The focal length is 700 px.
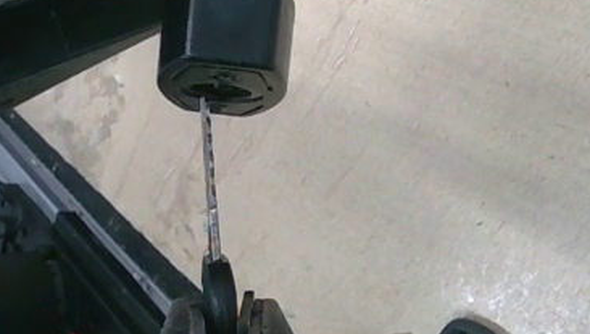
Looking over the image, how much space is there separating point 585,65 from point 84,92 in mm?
303

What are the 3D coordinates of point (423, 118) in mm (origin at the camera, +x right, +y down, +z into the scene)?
(46, -17, 258)

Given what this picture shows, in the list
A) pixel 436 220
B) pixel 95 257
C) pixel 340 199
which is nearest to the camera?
pixel 436 220

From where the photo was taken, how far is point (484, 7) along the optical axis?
0.795 feet

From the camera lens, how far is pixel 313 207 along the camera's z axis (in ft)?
0.965

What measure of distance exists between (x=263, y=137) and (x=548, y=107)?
130mm

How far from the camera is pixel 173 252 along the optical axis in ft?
1.187

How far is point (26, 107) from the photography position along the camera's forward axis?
0.484 m

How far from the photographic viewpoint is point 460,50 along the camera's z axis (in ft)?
0.816

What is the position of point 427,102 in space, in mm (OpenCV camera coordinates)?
(47, -23, 256)

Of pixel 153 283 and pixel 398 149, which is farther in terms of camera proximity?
pixel 153 283

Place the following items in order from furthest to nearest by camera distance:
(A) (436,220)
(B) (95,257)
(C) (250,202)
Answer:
(B) (95,257)
(C) (250,202)
(A) (436,220)

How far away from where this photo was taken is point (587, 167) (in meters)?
0.218

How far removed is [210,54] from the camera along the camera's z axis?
0.115 metres

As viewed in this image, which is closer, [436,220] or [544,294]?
[544,294]

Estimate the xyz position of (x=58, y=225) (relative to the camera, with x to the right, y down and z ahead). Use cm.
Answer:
(-15.1, 3.7, 43.5)

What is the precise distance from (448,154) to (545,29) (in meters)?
0.052

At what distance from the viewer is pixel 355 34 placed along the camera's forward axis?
0.280 metres

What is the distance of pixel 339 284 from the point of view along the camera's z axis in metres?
0.284

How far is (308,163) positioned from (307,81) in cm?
3.5

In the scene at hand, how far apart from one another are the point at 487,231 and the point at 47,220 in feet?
1.000

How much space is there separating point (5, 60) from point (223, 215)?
7.55 inches
